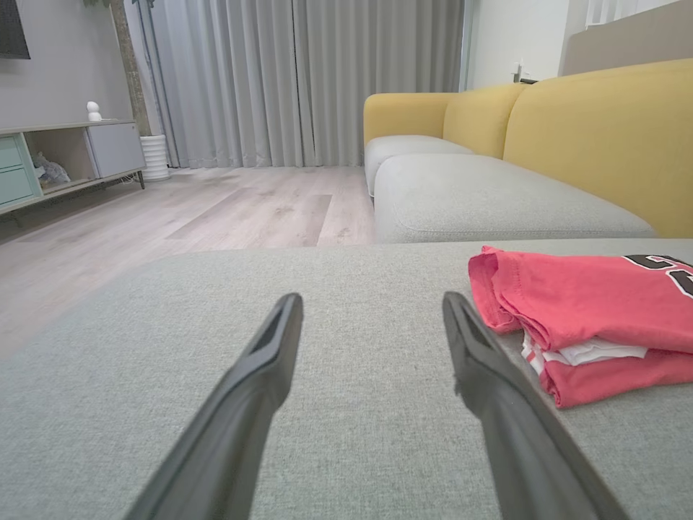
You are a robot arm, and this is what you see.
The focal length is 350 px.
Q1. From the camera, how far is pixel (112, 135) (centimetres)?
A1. Looks like 240.1 centimetres.

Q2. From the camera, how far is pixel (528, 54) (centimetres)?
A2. Looks like 196.8 centimetres.

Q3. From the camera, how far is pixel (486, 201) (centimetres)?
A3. Looks like 74.3 centimetres.

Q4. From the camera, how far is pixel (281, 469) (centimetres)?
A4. Looks like 18.3 centimetres.

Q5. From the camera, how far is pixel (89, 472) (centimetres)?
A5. Looks like 18.9 centimetres.

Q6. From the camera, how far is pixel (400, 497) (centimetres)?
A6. Looks like 16.6 centimetres.

